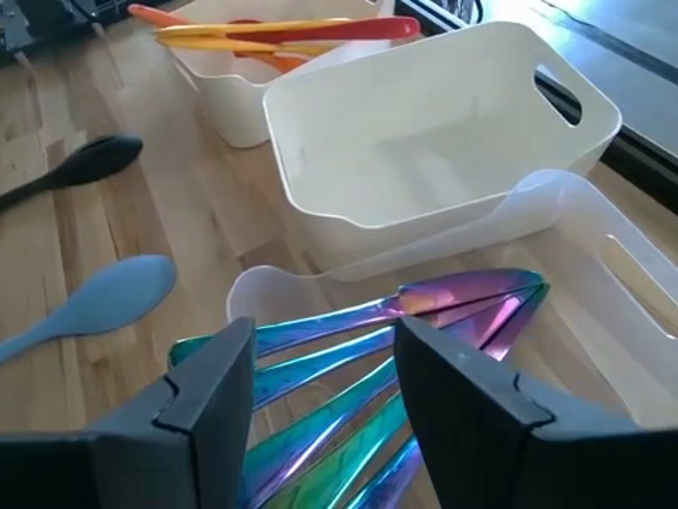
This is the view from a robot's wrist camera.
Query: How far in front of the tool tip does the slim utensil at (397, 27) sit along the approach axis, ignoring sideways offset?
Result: about 30.6 centimeters
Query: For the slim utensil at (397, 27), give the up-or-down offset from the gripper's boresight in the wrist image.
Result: 9.7 centimeters up
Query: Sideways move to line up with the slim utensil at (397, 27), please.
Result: 7.5 centimeters to the right
